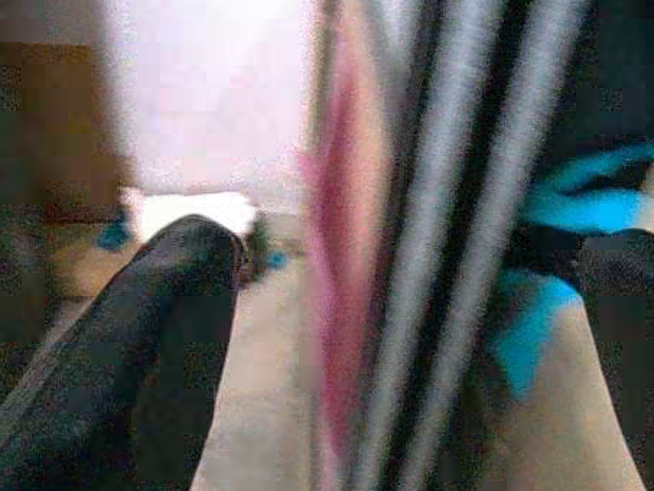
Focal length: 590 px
(1) Which of these two is further from the camera: point x=137, y=214, point x=139, y=263?
Solution: point x=137, y=214
(2) For this photo, is point x=191, y=240 or point x=117, y=363 closer to the camera?
Solution: point x=117, y=363
(3) How far off is point x=129, y=276 from whoever took this picture?
Solution: 0.076 m
(4) Estimate the distance that separates point x=129, y=276 and point x=137, y=214.
Solution: 1.018 m
(5) Point x=241, y=214 is how far from the camera?
Solution: 1.065 m
